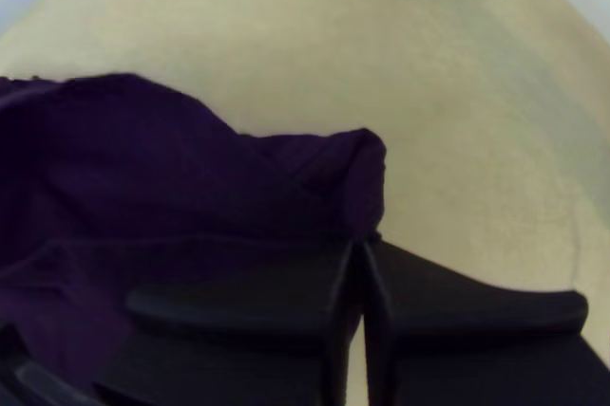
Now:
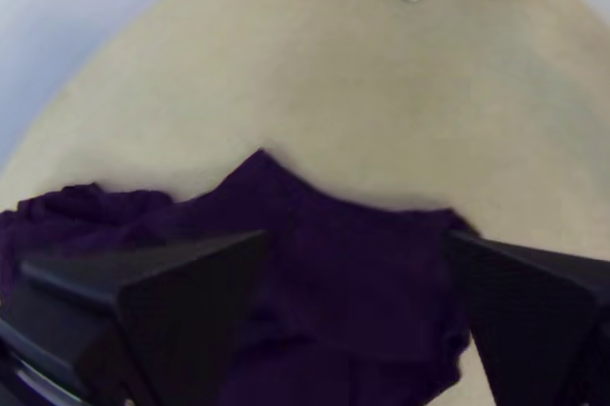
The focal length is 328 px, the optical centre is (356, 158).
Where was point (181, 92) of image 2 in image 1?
[136, 8]
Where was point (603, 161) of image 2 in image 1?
[565, 133]
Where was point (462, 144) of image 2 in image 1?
[403, 82]
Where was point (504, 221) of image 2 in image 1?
[443, 167]
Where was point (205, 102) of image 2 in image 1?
[154, 18]
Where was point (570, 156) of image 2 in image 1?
[527, 119]
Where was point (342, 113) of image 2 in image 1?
[281, 36]
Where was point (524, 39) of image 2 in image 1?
[489, 6]
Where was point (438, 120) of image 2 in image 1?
[381, 56]
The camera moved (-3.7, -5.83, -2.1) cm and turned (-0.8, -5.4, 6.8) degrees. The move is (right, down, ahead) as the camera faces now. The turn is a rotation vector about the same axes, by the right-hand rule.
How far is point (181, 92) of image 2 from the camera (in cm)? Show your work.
Match in image 1: (136, 8)
Lens distortion: too large to triangulate
Depth by eye ≈ 27.1 cm
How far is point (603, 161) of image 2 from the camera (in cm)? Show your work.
Match in image 1: (565, 133)
Lens distortion: too large to triangulate
Depth by eye ≈ 28.0 cm
